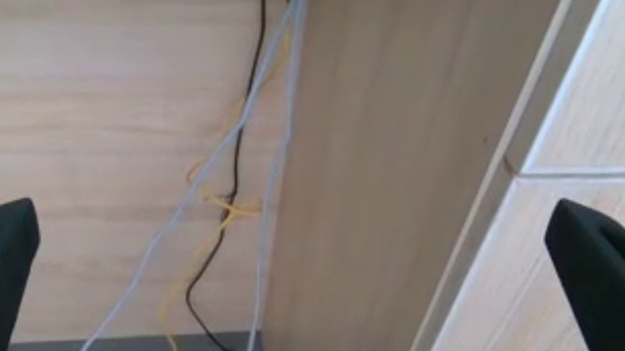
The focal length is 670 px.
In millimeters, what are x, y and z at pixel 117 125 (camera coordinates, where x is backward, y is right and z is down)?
(-880, -259, -63)

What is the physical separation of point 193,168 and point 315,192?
0.779 ft

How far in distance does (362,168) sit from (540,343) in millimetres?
212

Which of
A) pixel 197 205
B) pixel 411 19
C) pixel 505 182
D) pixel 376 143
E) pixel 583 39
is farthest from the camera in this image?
pixel 197 205

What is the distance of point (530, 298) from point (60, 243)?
29.85 inches

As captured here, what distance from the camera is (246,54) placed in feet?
2.78

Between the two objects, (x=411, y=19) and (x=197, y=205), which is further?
(x=197, y=205)

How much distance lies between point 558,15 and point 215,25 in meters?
0.54

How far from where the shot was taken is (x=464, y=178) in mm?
422

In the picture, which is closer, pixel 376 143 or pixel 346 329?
pixel 376 143

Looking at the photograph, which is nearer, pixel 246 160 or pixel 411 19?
pixel 411 19

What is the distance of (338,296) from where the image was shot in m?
0.70

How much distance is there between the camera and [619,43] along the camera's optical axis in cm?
33.5

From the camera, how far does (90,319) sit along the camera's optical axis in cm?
112.3

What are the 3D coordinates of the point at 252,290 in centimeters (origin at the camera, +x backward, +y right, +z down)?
(-113.2, -10.7, 20.0)

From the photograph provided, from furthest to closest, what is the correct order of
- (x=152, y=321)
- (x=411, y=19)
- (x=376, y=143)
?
(x=152, y=321) → (x=376, y=143) → (x=411, y=19)

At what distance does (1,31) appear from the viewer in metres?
0.77

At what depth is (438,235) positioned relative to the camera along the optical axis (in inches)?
18.06

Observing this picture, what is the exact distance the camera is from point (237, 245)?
105.4cm

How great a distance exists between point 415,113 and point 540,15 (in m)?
0.16

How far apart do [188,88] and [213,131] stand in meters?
0.07

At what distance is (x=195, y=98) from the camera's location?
2.871 ft

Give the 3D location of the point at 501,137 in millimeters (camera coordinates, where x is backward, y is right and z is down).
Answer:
(-383, 100, -19)
